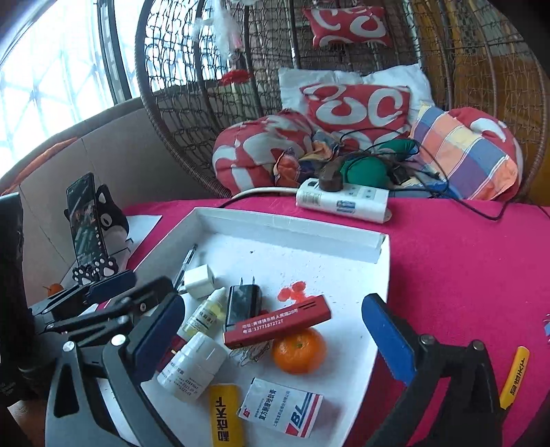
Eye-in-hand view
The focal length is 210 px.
**Can you estimate how far pixel 155,128 is from pixel 287,99? Answer in centimetres.**
43.9

**Estimate how far pixel 382,64 lies from pixel 163,315 in the physical scene. Answer in centimetres.**
89.8

**I need the actual distance from pixel 219,146 to pixel 242,240, not the on-screen one. Answer in centimetres.**
21.1

**At what distance from the camera does pixel 382,64 appear? Answer in centimetres.**
51.9

**Find the distance between pixel 219,146 and the camera. Answer in centimetres.**
36.4

